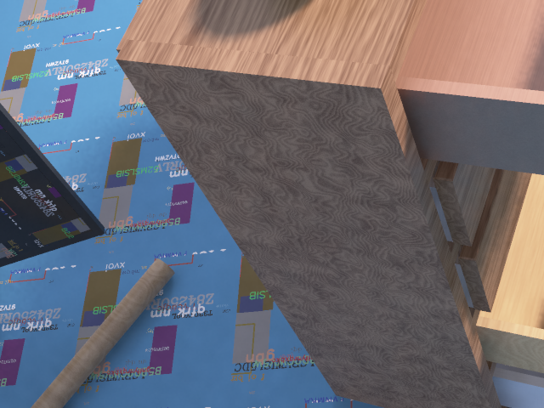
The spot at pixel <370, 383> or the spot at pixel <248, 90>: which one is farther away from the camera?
spot at pixel <370, 383>
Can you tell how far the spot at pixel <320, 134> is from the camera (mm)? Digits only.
558
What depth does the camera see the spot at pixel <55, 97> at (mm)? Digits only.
1290
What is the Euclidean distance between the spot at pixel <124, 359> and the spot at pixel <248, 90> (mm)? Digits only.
566
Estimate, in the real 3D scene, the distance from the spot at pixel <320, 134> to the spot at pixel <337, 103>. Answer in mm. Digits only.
37
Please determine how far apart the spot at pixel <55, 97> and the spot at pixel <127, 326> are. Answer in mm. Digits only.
374
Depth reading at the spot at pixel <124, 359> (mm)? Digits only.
1048
